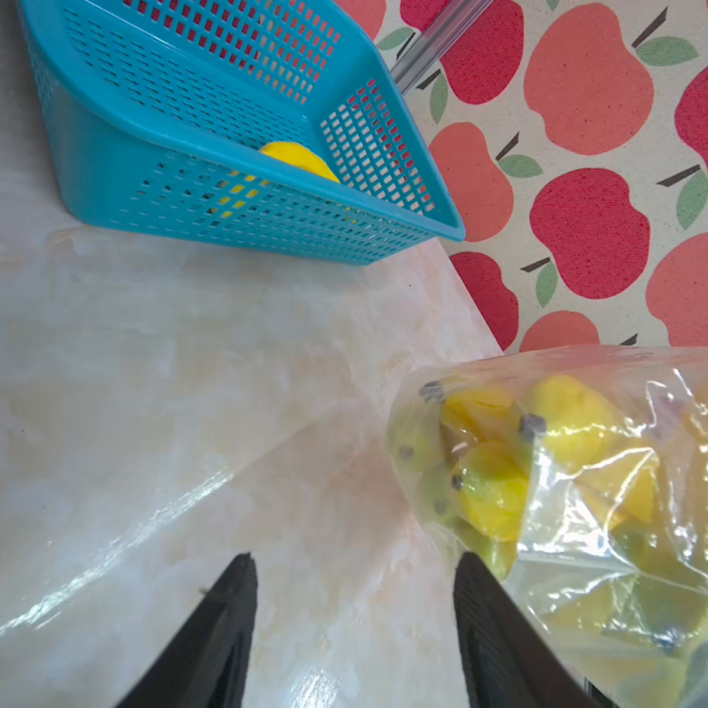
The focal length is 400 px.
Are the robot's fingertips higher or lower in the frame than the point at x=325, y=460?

lower

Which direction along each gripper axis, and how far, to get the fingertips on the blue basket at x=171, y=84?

left by 0.151 meters, up by 0.121 meters and forward by 0.315 meters

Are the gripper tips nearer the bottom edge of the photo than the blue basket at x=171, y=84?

yes

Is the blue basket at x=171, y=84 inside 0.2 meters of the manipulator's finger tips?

no

